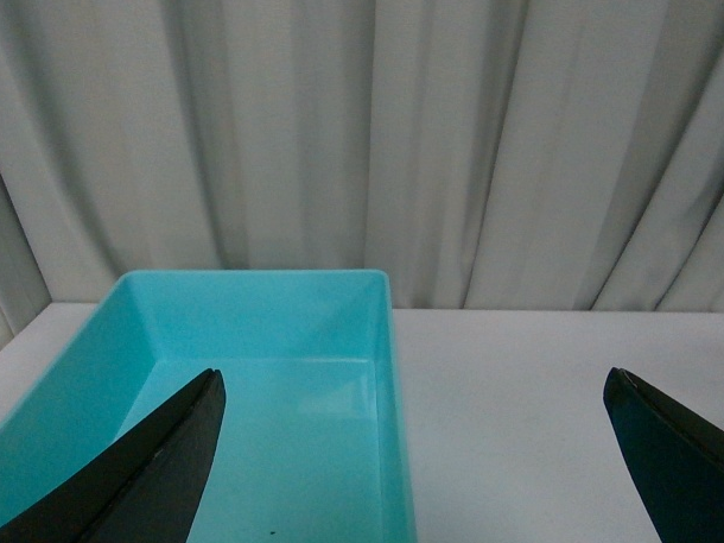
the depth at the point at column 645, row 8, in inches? Approx. 15.0 in.
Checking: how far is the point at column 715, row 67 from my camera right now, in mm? Approx. 411 mm.
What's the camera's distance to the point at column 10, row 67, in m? Approx. 0.398 m.
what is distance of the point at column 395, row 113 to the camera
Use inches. Approx. 16.6 in.
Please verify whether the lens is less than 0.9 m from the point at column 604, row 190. Yes.
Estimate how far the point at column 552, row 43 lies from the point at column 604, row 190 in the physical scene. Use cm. Approx. 15.6 cm.
